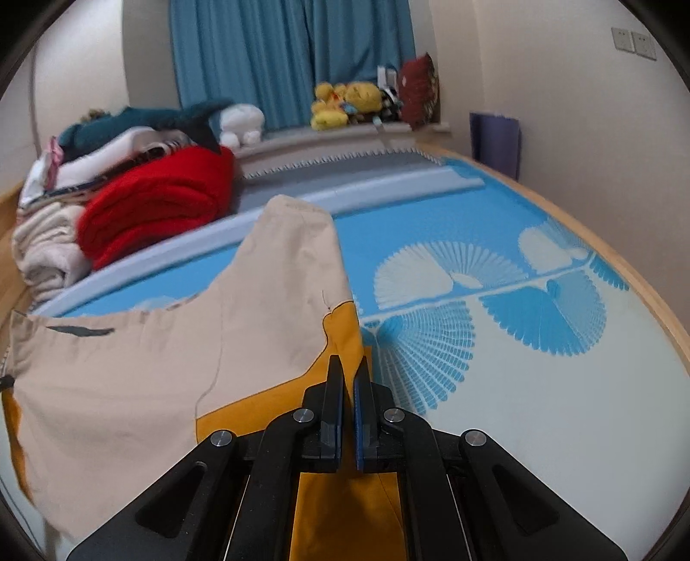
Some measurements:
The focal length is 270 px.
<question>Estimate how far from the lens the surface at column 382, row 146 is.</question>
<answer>107 cm</answer>
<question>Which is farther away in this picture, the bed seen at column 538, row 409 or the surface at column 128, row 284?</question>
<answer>the surface at column 128, row 284</answer>
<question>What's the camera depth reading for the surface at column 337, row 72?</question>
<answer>132 cm</answer>
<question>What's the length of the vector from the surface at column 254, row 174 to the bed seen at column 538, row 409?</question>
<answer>124 cm</answer>
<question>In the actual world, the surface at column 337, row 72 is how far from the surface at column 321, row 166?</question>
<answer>97 cm</answer>
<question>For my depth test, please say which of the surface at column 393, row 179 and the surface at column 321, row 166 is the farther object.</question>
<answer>the surface at column 321, row 166</answer>
